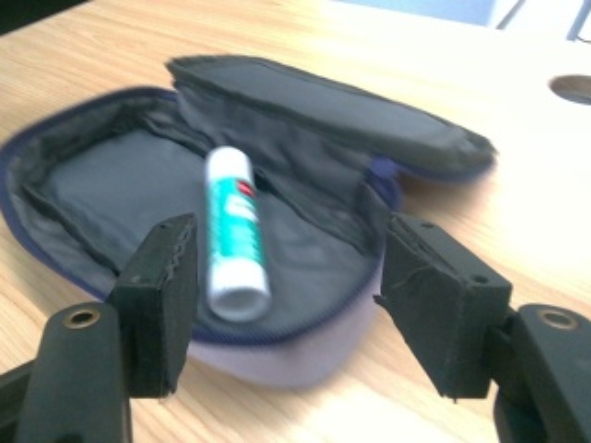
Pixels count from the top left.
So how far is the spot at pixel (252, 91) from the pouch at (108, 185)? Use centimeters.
Looks like 10.8 cm.
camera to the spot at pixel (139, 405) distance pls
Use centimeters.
15.9 cm or so.
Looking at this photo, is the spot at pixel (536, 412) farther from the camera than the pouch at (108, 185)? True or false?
False.
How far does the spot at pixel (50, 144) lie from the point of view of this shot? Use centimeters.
That's 23.7 cm.
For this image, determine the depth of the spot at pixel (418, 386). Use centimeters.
Close to 16.8 cm.
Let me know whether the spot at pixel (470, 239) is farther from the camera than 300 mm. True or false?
False.
